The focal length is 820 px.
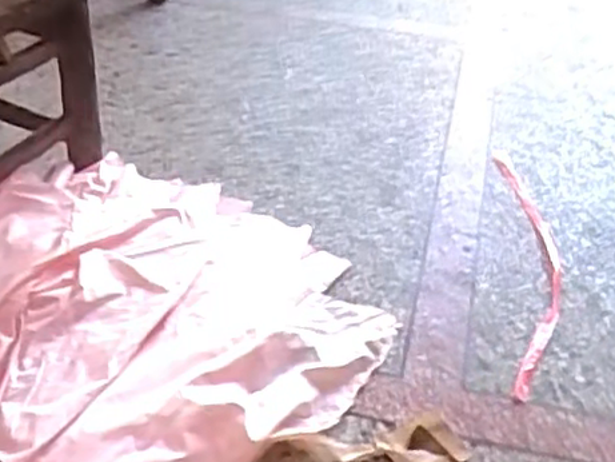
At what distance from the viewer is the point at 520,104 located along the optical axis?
135.4cm

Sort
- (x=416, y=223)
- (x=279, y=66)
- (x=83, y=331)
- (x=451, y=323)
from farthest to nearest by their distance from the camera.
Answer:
1. (x=279, y=66)
2. (x=416, y=223)
3. (x=451, y=323)
4. (x=83, y=331)

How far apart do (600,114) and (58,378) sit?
0.958 meters

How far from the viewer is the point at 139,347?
2.864 ft

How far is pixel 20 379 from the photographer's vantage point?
2.710ft

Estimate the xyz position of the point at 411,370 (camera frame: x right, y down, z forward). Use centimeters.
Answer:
(11.7, 15.7, 93.0)

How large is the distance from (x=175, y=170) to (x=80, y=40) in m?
0.247

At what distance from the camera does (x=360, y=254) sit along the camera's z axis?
1079mm

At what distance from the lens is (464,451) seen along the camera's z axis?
2.793 feet

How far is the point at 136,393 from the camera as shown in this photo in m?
0.811

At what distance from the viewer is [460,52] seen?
57.18 inches

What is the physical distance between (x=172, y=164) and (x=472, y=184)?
1.438ft

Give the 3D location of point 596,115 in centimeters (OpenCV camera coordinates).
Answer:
(46.9, -18.7, 133.9)

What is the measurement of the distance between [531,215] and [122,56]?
0.709 m

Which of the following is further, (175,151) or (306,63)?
(306,63)

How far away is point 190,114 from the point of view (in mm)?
1298

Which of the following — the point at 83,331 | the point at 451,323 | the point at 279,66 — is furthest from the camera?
the point at 279,66

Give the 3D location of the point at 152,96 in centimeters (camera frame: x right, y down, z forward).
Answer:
(-24.8, -21.5, 132.1)

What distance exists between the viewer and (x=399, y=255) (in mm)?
1084

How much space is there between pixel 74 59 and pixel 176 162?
0.235m

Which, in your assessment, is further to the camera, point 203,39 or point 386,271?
point 203,39

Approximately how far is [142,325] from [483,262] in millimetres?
449

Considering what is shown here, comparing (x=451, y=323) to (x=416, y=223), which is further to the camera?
(x=416, y=223)
